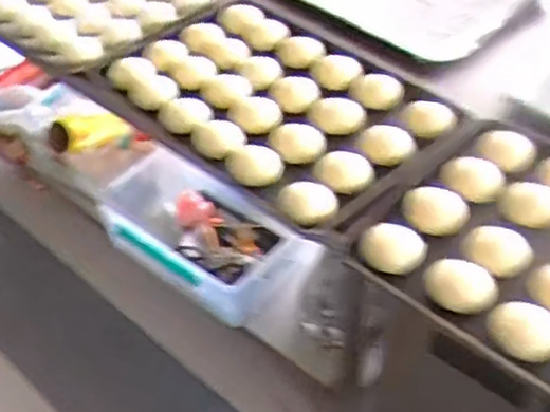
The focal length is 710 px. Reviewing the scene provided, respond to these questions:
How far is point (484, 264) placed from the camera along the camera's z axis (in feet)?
3.301

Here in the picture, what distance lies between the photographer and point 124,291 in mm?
1956

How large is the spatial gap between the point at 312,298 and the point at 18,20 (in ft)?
2.947

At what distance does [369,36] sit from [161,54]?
1.458 feet

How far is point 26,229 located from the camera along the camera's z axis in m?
2.212

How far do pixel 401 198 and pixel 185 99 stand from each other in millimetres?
435

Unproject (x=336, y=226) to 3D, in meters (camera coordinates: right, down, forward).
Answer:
(0.092, 0.031, 1.060)

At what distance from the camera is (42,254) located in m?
2.161

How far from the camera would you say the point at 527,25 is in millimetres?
1477

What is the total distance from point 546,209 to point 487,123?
188mm

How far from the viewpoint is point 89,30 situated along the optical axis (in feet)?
4.973

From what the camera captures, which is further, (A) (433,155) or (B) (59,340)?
(B) (59,340)

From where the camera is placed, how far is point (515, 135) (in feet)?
3.912

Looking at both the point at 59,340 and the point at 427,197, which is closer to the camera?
the point at 427,197

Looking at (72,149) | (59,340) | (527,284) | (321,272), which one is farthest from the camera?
(59,340)

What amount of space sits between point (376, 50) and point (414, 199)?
1.599 feet

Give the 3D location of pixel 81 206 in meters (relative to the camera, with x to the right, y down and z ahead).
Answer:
(-0.562, 0.002, 2.054)

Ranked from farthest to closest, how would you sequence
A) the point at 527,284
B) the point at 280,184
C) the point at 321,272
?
the point at 321,272, the point at 280,184, the point at 527,284

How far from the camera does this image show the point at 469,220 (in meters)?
1.079

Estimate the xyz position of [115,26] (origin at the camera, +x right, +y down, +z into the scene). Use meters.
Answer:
(-0.340, -0.383, 1.508)

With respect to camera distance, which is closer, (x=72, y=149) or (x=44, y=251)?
(x=72, y=149)

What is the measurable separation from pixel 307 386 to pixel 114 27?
942 mm

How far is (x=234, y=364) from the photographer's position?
1.735m
